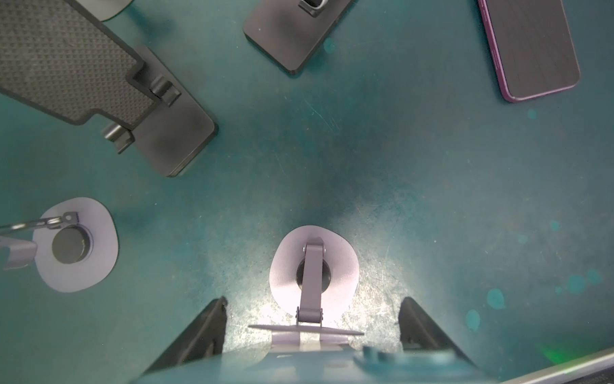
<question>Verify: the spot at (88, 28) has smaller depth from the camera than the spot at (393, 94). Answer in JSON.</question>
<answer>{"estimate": true}</answer>
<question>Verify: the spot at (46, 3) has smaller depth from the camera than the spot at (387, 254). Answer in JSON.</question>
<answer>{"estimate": true}</answer>
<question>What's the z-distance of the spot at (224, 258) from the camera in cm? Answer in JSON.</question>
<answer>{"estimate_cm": 22.7}</answer>
